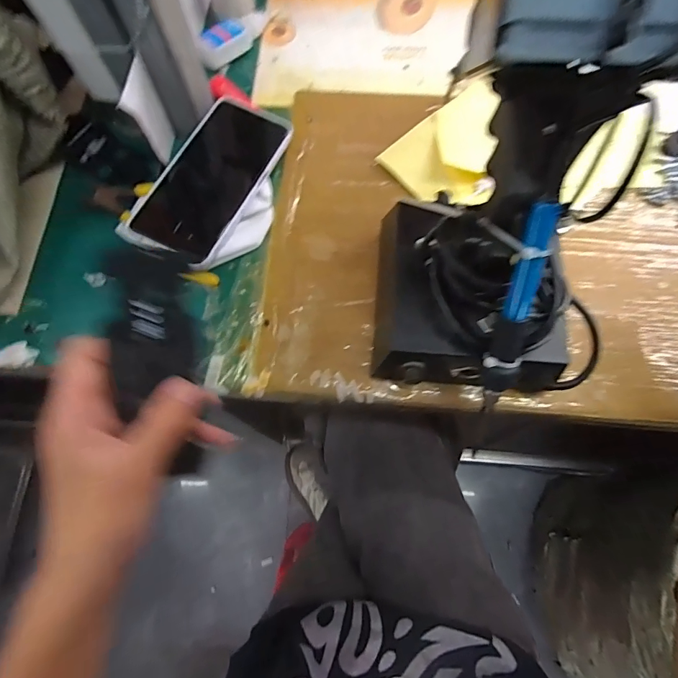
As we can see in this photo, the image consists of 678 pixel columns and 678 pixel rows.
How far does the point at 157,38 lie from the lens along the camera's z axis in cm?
31.3

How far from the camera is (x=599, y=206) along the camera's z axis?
37.5 cm

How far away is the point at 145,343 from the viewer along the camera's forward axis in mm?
206

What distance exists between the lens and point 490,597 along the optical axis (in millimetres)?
431

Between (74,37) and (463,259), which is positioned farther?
(74,37)

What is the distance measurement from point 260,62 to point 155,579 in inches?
39.60

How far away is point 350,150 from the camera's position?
0.41 meters

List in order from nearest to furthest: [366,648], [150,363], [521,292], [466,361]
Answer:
[150,363]
[521,292]
[466,361]
[366,648]

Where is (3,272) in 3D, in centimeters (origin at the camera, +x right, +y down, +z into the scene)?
(-26.7, -5.3, 32.9)

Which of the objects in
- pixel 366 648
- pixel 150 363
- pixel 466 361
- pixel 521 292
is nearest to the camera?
pixel 150 363

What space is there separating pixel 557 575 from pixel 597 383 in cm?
72.2

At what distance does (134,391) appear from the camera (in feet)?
0.68

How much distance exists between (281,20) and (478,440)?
2.747ft

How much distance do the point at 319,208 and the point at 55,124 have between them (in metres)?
0.24

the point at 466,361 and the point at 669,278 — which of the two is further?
the point at 669,278

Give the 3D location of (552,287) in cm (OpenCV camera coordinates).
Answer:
(13.4, -3.2, 26.0)

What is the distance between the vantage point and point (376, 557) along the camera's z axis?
435 millimetres

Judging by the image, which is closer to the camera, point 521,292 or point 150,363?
point 150,363

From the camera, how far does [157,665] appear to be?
2.852ft

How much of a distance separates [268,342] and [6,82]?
285mm

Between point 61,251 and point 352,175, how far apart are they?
0.27 m

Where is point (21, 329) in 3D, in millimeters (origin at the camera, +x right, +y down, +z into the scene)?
(-260, -8, 339)

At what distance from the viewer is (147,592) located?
2.948 ft
